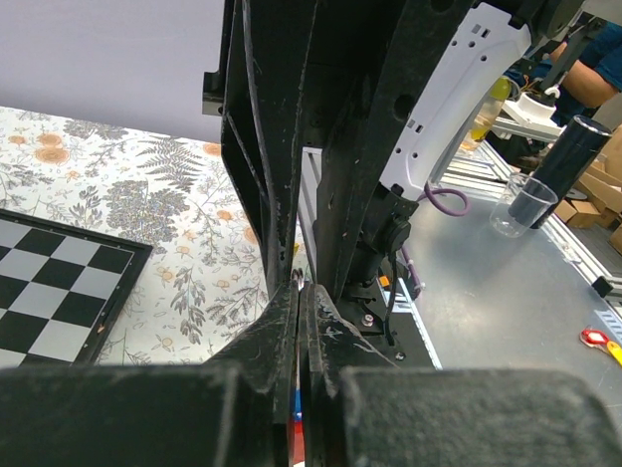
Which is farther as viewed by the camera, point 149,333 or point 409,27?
point 149,333

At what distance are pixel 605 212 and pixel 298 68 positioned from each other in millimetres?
3598

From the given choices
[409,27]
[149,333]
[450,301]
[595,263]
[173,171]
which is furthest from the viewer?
[595,263]

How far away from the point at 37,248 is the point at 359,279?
35.5 centimetres

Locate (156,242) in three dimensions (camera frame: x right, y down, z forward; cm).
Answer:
(-18.4, 1.1, 51.1)

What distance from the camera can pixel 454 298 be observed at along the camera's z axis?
590 millimetres

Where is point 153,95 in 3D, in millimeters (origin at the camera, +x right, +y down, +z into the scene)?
(-255, -224, 693)

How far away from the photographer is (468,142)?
1046mm

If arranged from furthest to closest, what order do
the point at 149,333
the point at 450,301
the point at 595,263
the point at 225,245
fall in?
the point at 595,263
the point at 450,301
the point at 225,245
the point at 149,333

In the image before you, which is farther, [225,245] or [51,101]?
[51,101]

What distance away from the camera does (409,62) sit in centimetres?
13.4

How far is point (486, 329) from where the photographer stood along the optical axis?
1.837 ft

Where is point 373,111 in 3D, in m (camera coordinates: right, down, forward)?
(0.021, -0.040, 0.141)

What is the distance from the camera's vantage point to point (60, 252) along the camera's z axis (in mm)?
432

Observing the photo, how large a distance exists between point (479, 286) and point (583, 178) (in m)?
3.06

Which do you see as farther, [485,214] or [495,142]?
[495,142]

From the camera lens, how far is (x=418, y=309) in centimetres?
55.1

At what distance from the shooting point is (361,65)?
0.15m

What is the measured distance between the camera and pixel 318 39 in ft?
0.48

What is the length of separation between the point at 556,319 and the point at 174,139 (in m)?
0.65

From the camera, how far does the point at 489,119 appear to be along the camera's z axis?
3.391ft

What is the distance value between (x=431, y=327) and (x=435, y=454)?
0.53m

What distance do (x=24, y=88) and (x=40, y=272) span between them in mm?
401
